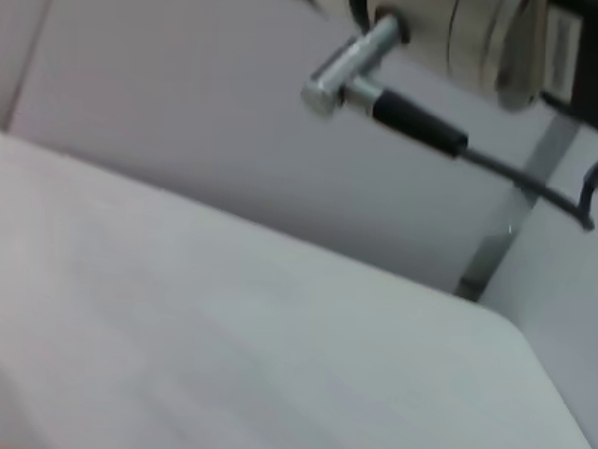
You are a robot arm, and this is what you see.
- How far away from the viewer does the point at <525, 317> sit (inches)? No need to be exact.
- Around 28 in.
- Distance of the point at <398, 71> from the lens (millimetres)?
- The camera is 676 mm from the point at <398, 71>.
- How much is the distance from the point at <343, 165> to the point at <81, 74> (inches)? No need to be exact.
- It comes to 8 in.
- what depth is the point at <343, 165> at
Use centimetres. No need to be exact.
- About 70 cm from the camera.
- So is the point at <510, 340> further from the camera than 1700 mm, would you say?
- no
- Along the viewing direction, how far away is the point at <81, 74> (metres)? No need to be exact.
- The camera is 0.64 m from the point at <81, 74>.
